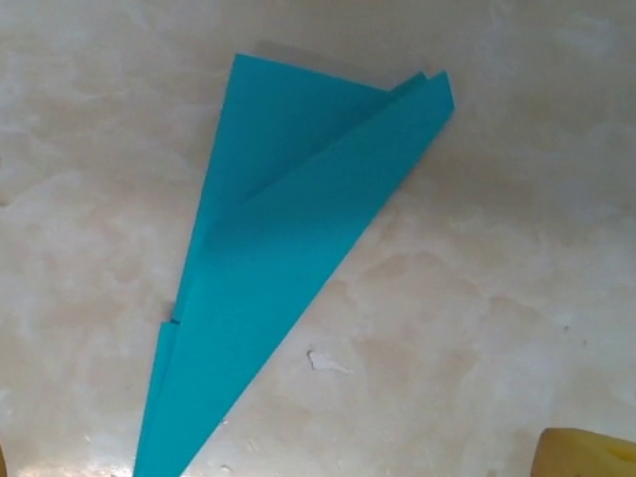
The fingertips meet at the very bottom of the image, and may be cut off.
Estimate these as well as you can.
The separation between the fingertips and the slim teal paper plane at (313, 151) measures 0.125 m.
